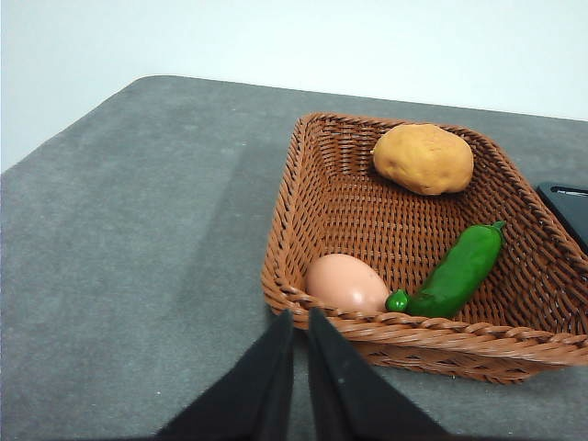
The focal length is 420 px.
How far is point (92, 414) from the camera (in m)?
0.209
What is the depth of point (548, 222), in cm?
28.8
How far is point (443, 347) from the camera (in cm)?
19.5
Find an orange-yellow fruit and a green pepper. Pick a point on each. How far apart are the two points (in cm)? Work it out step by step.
Orange-yellow fruit: at (423, 159), depth ≈ 37.1 cm
Green pepper: at (455, 270), depth ≈ 27.5 cm
Gap across the image ≈ 8.8 cm
Depth gap = 37.1 - 27.5 = 9.6 cm
Total distance = sqrt(gap across the image^2 + depth gap^2) = sqrt(8.8^2 + 9.6^2) = 13.0 cm
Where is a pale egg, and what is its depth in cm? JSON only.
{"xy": [348, 284], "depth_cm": 24.0}
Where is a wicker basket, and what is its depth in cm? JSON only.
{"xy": [303, 197], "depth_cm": 31.2}
